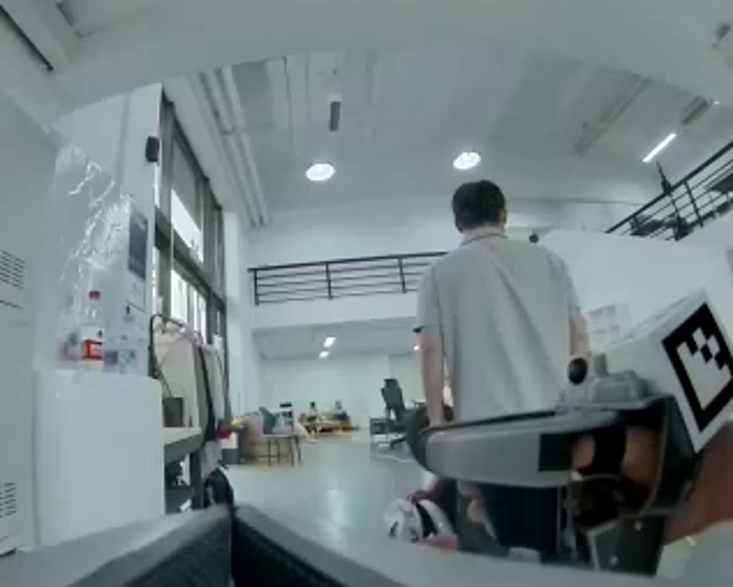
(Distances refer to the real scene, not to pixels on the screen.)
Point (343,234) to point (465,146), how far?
2.56 metres
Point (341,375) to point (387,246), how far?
2.45 metres
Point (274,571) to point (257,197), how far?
6.39 metres
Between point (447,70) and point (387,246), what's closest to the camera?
point (447,70)
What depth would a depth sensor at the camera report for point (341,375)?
5.92 metres
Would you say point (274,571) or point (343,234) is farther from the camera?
point (343,234)
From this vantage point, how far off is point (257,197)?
5.93 metres
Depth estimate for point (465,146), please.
6.01 metres
